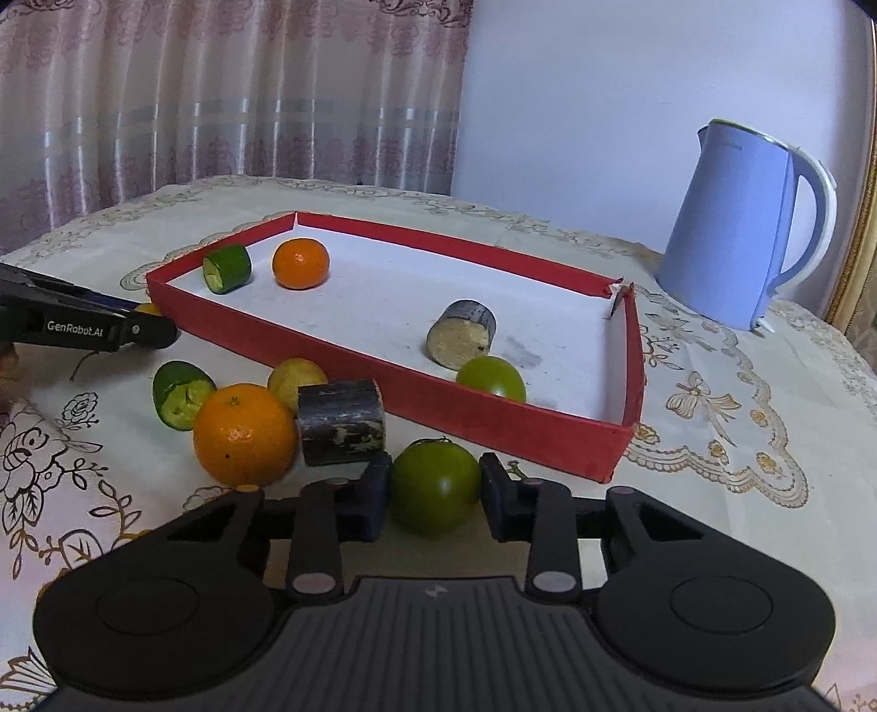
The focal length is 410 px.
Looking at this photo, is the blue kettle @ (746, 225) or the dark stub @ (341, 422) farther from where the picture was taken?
The blue kettle.

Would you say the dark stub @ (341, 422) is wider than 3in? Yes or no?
No.

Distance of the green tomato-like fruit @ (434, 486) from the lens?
About 4.7in.

